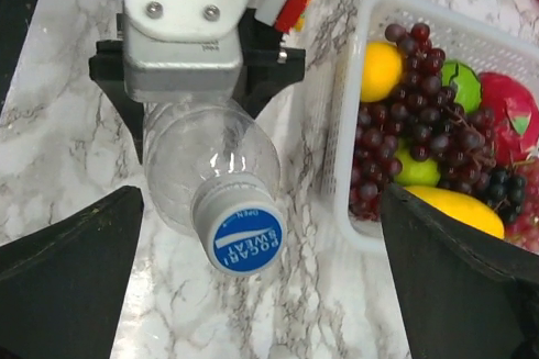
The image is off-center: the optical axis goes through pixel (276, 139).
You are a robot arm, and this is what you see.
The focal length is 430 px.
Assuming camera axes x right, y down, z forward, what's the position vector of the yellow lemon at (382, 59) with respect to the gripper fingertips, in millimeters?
(120, -106, 316)

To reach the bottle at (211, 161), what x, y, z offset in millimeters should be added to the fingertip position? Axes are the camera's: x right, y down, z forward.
(-21, -10, 28)

